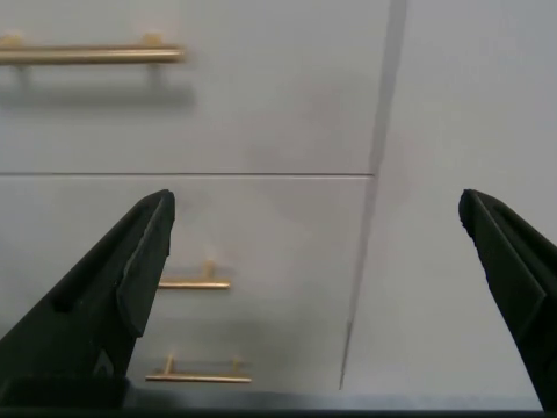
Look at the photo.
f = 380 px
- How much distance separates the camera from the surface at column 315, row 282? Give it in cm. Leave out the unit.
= 47.3
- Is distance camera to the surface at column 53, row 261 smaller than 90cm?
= yes
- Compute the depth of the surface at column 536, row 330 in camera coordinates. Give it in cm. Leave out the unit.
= 8.3
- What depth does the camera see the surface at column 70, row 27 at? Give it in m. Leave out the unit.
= 0.260
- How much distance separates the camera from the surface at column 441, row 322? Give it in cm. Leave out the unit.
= 52.2
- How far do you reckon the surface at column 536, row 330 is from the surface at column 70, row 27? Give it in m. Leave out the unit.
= 0.307
